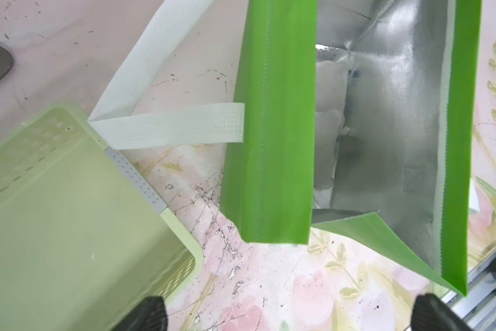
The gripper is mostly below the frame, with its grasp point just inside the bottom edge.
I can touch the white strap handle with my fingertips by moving 49 mm to the left, 16 mm up and 109 mm forward.
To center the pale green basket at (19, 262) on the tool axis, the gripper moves 306 mm to the left and 173 mm down.
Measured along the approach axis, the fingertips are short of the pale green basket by 179 mm.
